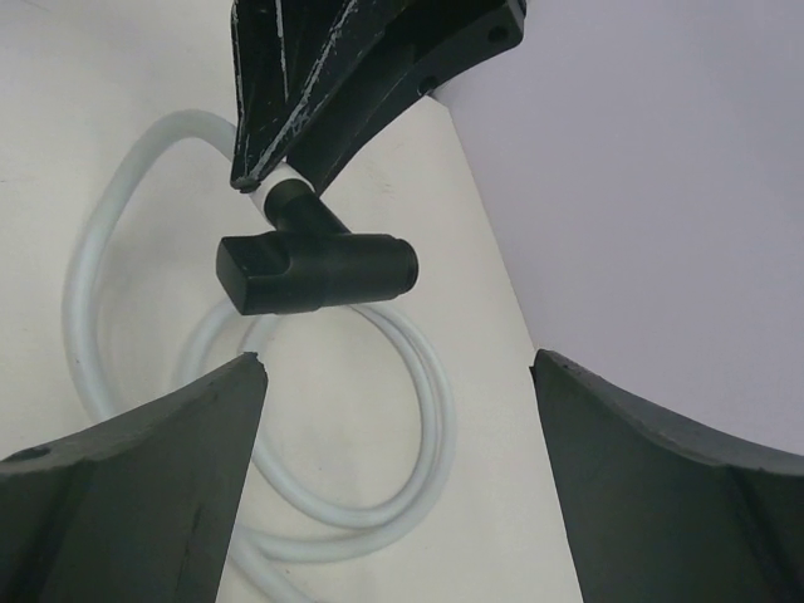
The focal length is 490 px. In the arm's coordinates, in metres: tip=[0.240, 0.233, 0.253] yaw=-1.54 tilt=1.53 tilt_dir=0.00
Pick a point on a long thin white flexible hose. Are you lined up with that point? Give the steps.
Long thin white flexible hose: pixel (381, 524)
Going straight down, the gripper lands at: (140, 515)
Error right in the image ≈ 0.184 m
Error up in the image ≈ 0.021 m
Image right, in the arm's axes = (cos(yaw), sin(yaw)) = (cos(-1.54), sin(-1.54)) = (0.031, -1.000)
Image up, in the arm's axes = (-sin(yaw), cos(yaw)) = (1.000, 0.031)
Move = error right * image right + error up * image up = 0.184 * (0.031, -1.000) + 0.021 * (1.000, 0.031) = (0.027, -0.183) m
Target = tip + move = (0.240, 0.233) + (0.027, -0.183) = (0.267, 0.050) m
Distance to move = sqrt(0.027^2 + (-0.183)^2) = 0.185 m
Lined up (within 0.02 m)? 0.185 >= 0.02, so no
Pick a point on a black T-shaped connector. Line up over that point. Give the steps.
Black T-shaped connector: pixel (305, 266)
Going straight down, the gripper lands at: (140, 515)
Error right in the image ≈ -0.033 m (as if seen from straight overhead; perspective puts the point's pixel right of the landing spot)
Error up in the image ≈ 0.024 m
Image right, in the arm's axes = (cos(yaw), sin(yaw)) = (cos(-1.54), sin(-1.54)) = (0.031, -1.000)
Image up, in the arm's axes = (-sin(yaw), cos(yaw)) = (1.000, 0.031)
Move = error right * image right + error up * image up = -0.033 * (0.031, -1.000) + 0.024 * (1.000, 0.031) = (0.023, 0.034) m
Target = tip + move = (0.240, 0.233) + (0.023, 0.034) = (0.263, 0.267) m
Distance to move = sqrt(0.023^2 + 0.034^2) = 0.041 m
Already lined up (within 0.02 m)? 0.041 >= 0.02, so no
